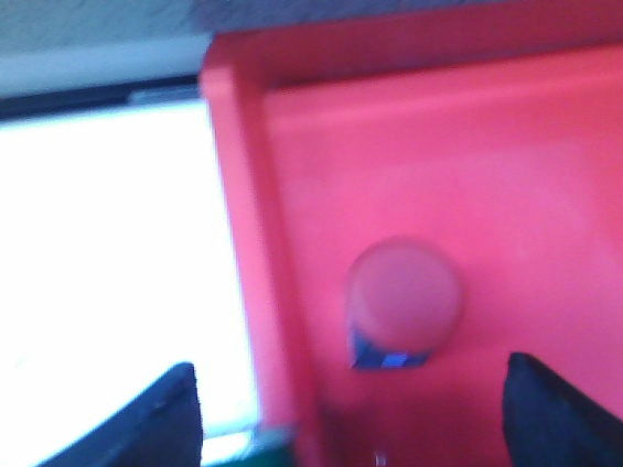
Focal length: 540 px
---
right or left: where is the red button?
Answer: Right
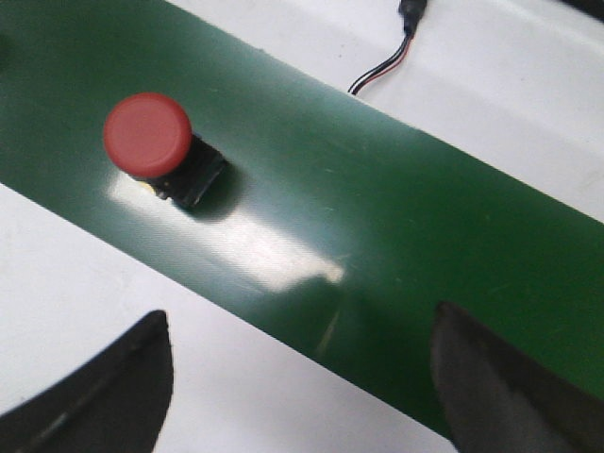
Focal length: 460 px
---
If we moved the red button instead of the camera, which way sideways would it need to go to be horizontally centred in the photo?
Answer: Right
